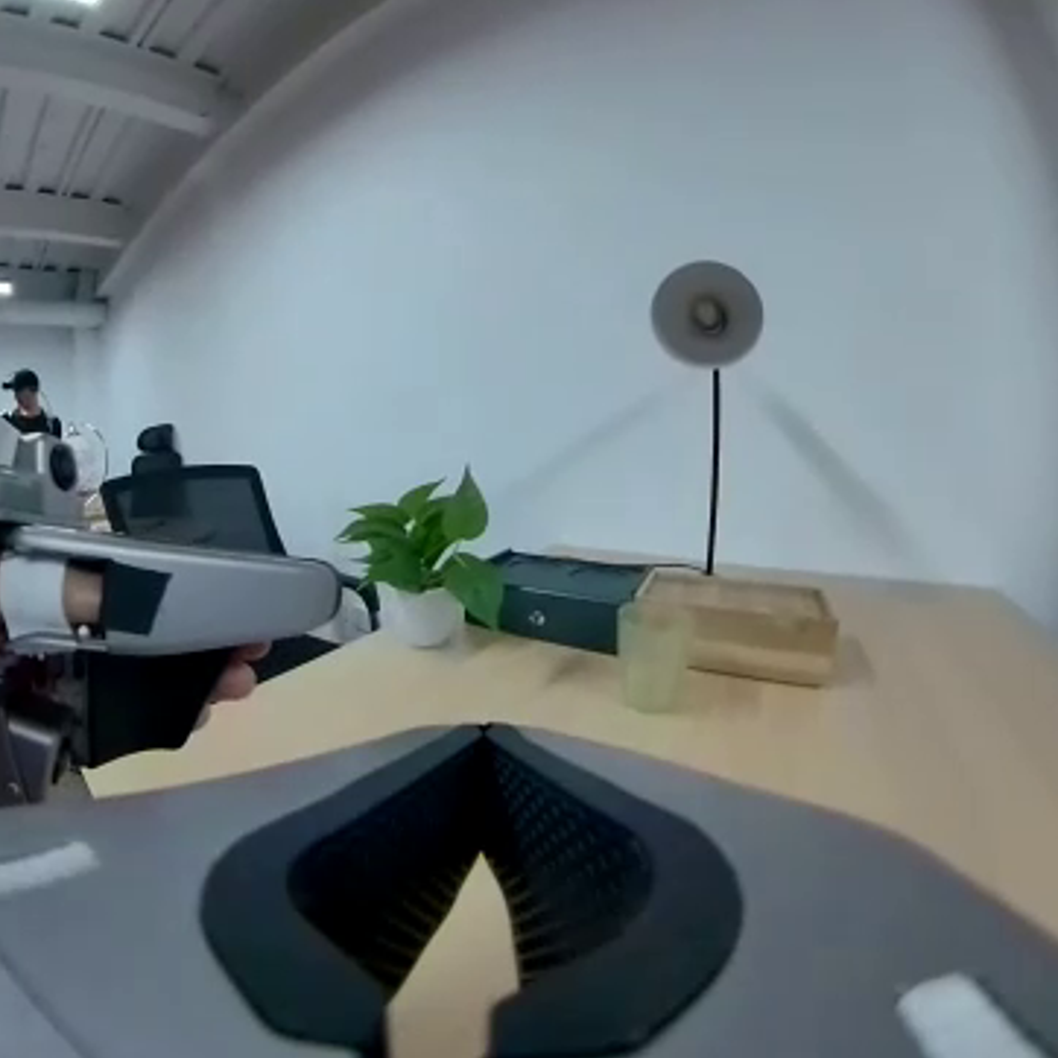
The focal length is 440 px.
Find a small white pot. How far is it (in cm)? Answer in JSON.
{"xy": [422, 621], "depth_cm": 53.2}
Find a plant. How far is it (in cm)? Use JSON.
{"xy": [410, 539], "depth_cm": 54.3}
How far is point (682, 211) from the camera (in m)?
0.786
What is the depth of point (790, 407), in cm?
75.2
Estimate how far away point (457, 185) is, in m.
1.056
